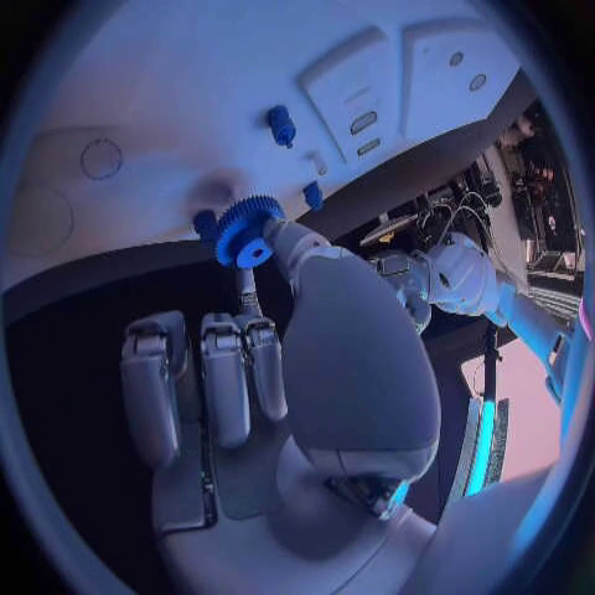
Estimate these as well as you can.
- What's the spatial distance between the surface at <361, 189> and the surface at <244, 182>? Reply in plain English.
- Just about 0.20m.
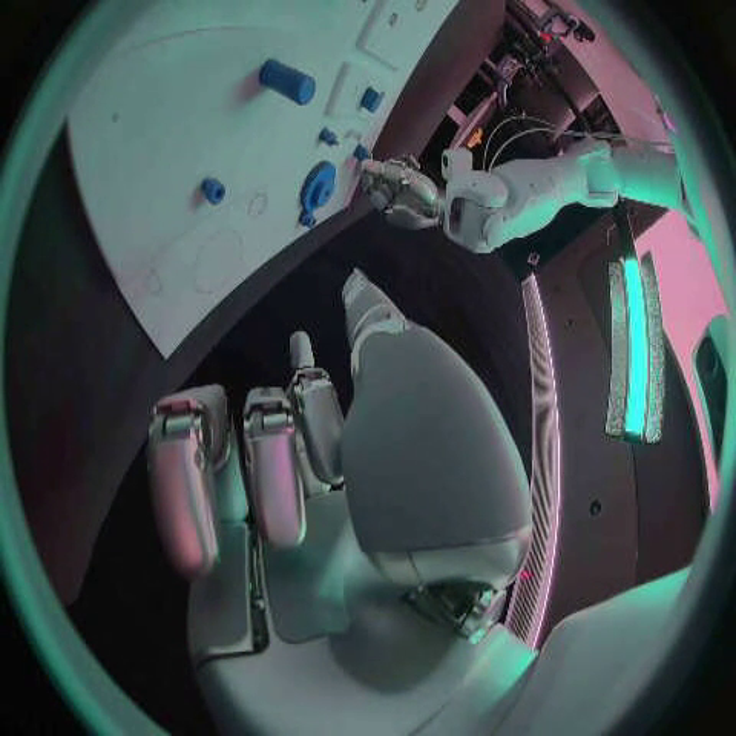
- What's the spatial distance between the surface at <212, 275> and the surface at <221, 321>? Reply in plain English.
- Just about 0.11m.
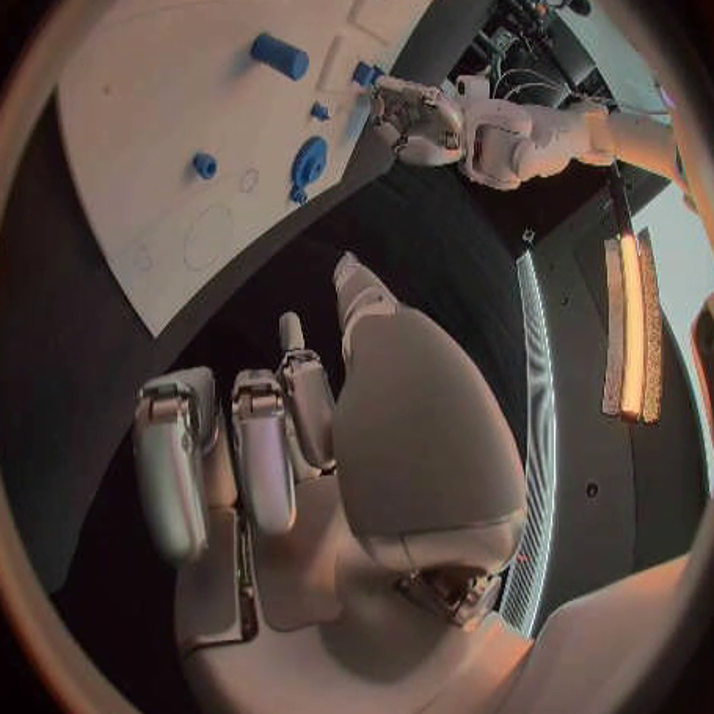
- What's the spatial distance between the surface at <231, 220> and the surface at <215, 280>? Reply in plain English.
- Just about 0.09m.
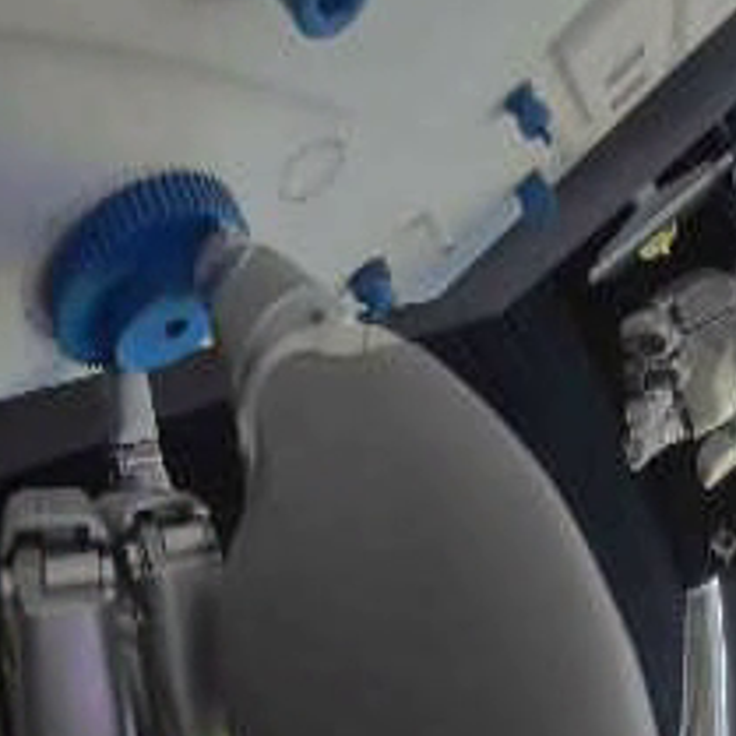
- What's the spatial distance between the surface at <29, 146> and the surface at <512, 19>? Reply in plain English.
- Just about 0.14m.
